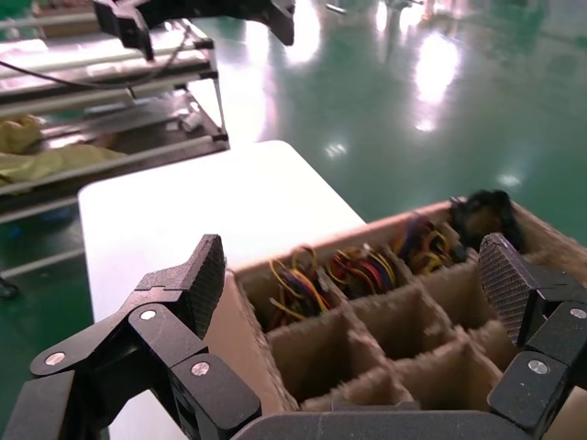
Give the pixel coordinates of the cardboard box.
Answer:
(371, 339)

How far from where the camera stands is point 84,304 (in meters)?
1.74

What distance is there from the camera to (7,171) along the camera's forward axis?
1494 mm

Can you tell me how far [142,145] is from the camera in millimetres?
1750

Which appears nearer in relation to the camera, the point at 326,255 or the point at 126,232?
the point at 326,255

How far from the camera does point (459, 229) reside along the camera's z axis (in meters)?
0.51

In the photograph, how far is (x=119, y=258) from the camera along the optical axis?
2.734 ft

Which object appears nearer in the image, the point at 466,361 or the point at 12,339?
the point at 466,361

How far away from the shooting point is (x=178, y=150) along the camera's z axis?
1.75 m

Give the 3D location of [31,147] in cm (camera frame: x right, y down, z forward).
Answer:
(-109.6, -30.6, 176.0)

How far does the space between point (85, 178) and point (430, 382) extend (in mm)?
1604

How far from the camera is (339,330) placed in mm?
427

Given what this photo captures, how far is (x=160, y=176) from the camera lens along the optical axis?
1.05m

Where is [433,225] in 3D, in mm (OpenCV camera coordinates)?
(181, 8, 504)

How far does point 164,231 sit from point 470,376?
0.69 m

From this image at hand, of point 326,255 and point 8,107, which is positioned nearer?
point 326,255

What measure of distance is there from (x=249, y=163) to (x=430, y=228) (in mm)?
664

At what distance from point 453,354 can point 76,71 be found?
5.132 ft
